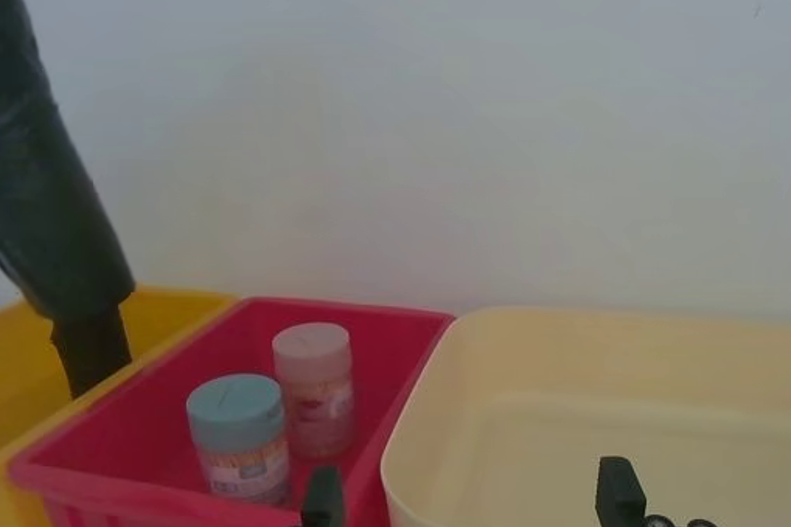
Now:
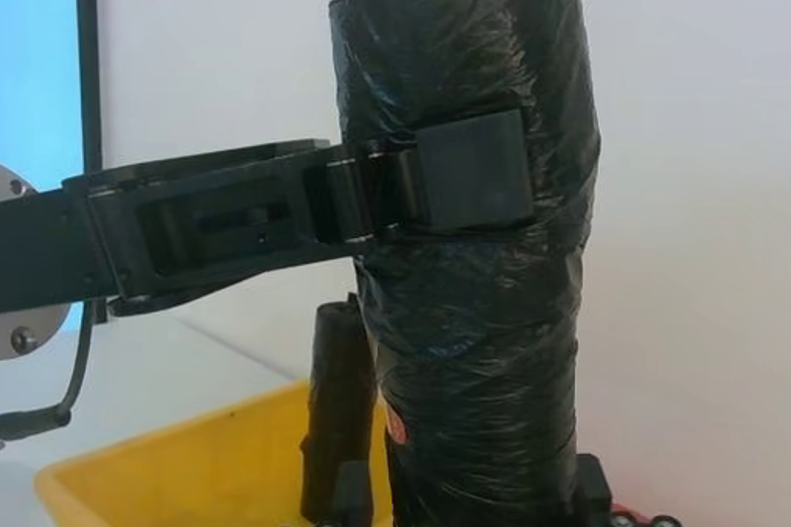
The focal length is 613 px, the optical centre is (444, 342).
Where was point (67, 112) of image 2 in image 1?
out of view
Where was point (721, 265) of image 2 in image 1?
[377, 82]
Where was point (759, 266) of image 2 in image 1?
[404, 76]
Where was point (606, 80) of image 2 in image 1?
out of view
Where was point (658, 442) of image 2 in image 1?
[378, 251]
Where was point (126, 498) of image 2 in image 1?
out of view
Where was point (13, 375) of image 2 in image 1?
out of view
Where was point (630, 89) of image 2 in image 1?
out of view
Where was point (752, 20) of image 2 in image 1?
out of view
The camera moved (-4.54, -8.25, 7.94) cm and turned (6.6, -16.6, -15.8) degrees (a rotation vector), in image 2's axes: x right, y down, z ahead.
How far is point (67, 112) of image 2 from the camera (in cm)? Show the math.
Match in image 1: out of view, so can't triangulate
Depth by eye ≈ 74.2 cm
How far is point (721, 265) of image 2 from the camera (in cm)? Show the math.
Match in image 1: (377, 82)
Lens distortion: small
Corrected for the turn = (377, 82) rotated by (-6.6, 16.6, 15.8) degrees = (616, 172)
Parallax in x = 616 − 721 = -105 px
Pixels from centre = 616 − 444 = 172 px
Depth = (focal length × move right − pixels from centre × move ahead) ÷ parallax = (613 × (-4.54) − 172 × 7.94) ÷ (-105) = (-2783.02 − 1365.68) ÷ (-105) = -4148.7 ÷ (-105) = 39.5 cm
